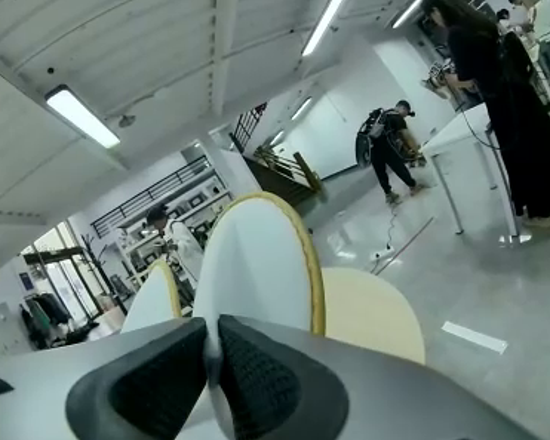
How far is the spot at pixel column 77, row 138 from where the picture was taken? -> The estimated depth of the spot at pixel column 77, row 138 from the camera is 1.818 metres.
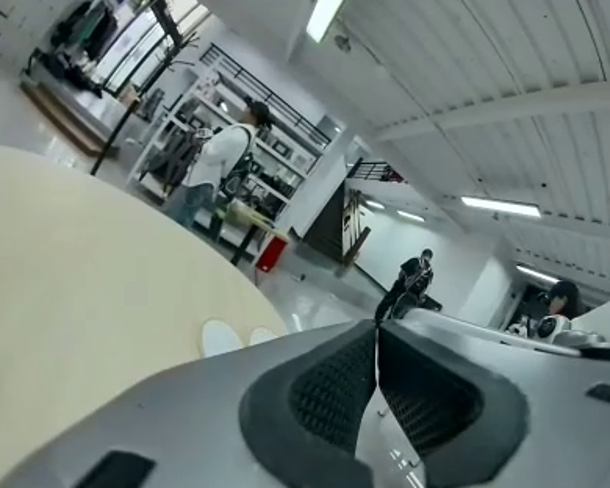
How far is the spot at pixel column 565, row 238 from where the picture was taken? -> The estimated depth of the spot at pixel column 565, row 238 from the camera is 2.372 metres.
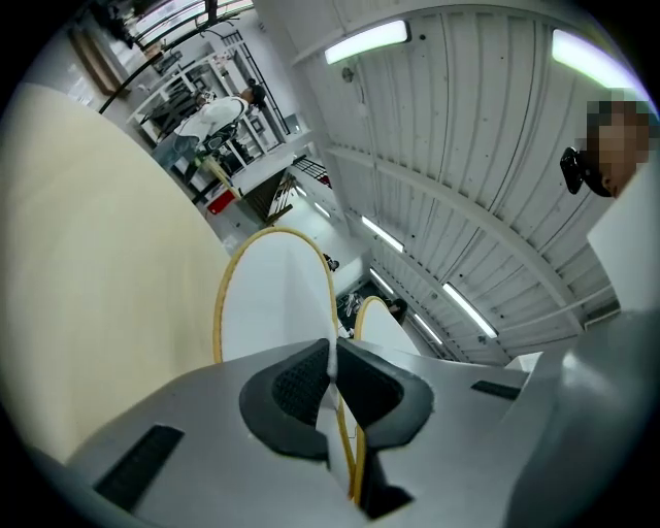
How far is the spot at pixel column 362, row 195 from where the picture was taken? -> The estimated depth of the spot at pixel column 362, row 195 from the camera is 3.848 metres.
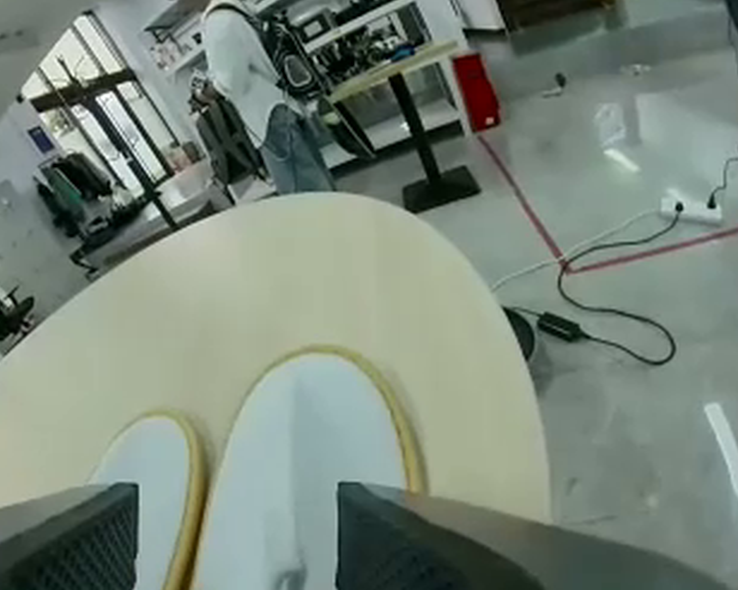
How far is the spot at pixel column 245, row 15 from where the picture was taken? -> The estimated depth of the spot at pixel column 245, row 15 from the camera is 1.409 metres.
